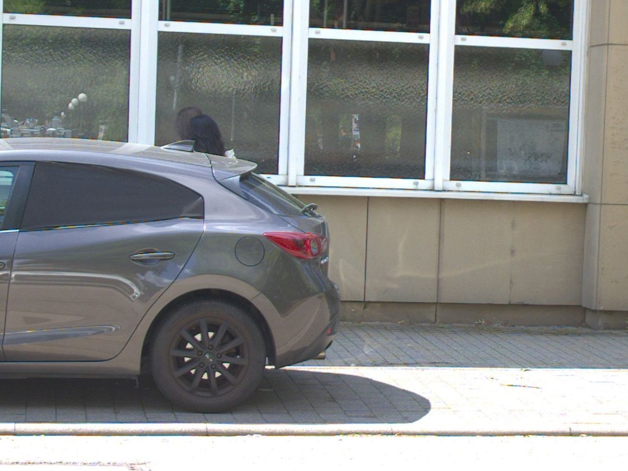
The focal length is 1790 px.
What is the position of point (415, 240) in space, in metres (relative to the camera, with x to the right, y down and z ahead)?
(0.80, 0.04, 14.09)

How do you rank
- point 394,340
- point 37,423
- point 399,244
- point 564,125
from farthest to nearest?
point 564,125 > point 399,244 > point 394,340 > point 37,423

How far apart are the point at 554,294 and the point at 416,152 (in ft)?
5.84

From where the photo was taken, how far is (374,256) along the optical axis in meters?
14.0

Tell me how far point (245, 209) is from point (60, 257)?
106 cm

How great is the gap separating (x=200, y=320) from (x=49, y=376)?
872 mm

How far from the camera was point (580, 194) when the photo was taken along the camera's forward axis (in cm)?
1440

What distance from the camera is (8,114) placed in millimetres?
13753

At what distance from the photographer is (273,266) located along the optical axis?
32.7 ft

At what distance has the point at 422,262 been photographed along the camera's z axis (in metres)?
14.1

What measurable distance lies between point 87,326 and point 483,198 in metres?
5.04

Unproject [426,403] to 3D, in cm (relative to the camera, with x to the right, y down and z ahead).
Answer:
(66, 99, 1058)

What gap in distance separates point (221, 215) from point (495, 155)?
225 inches

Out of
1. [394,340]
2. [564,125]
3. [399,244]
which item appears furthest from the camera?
[564,125]

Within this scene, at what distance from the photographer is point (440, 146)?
1538cm

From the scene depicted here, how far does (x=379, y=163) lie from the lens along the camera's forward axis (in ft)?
49.8

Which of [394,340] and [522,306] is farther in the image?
[522,306]

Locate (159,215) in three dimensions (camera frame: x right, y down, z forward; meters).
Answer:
(-0.85, -0.11, 9.94)

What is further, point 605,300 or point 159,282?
point 605,300

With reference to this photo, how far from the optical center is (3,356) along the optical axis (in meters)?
9.81

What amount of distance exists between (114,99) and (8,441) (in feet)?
16.3

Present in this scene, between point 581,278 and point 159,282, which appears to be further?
point 581,278

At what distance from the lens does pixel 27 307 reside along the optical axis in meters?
9.74
